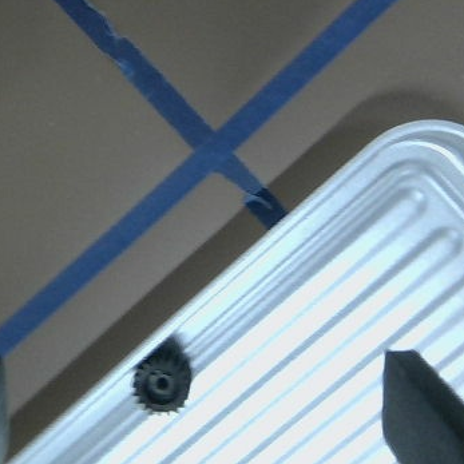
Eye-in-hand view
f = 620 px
How far is the fingertip position from the ribbed metal tray at pixel (x=383, y=320) in millimeters?
Answer: 100 mm from the fingertips.
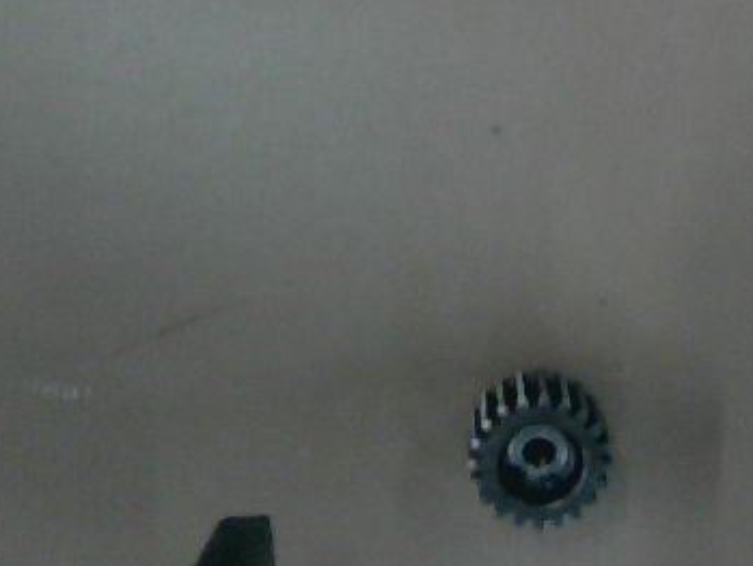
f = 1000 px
How far is the fingertip position from the small black bearing gear at pixel (x=538, y=450) in millimeters?
Answer: 15 mm from the fingertips.
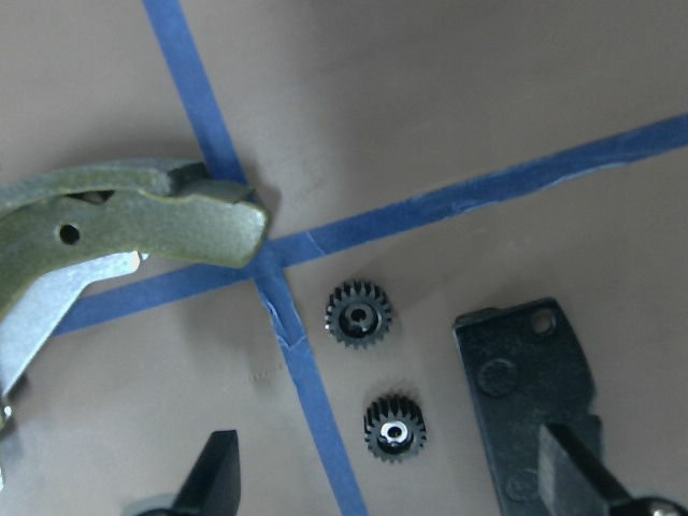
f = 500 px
How far is the fingertip position from the gear at pixel (x=392, y=427) in millimeters?
Answer: 17 mm from the fingertips.
